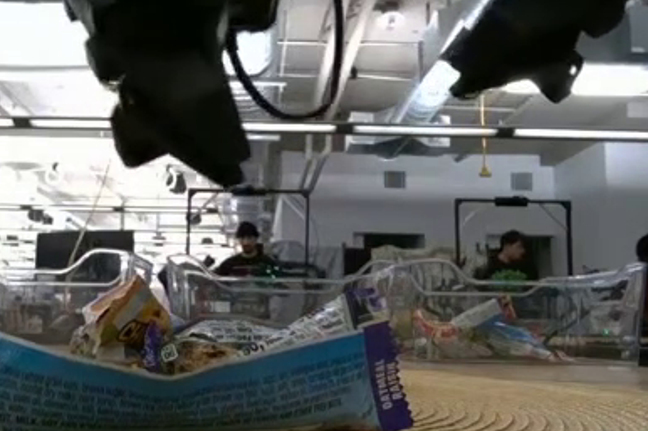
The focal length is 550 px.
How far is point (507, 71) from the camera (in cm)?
35.3
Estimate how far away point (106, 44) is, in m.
0.278
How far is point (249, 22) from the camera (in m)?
0.317
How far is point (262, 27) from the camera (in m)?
0.322
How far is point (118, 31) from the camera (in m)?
0.232
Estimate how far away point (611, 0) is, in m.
0.326
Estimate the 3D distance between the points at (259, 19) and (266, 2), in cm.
1.2
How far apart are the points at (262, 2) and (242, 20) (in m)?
0.016
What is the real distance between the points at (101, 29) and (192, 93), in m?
0.062
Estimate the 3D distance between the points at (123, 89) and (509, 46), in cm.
22.3
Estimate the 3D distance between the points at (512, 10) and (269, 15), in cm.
14.1
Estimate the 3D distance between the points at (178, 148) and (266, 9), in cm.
10.2
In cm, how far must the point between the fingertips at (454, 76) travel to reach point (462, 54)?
1.9
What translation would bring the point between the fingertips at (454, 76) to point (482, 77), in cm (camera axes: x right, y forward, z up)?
2.2, 0.8, 0.2
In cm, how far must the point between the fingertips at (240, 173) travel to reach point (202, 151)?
2.8
